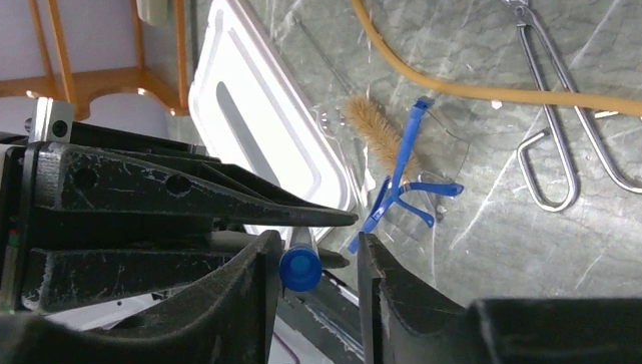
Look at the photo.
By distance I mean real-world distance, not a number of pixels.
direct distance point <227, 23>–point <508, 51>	33.1 cm
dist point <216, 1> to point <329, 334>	40.3 cm
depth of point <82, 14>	65.5 cm
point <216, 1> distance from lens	49.0 cm
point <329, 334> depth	51.4 cm
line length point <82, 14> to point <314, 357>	59.7 cm
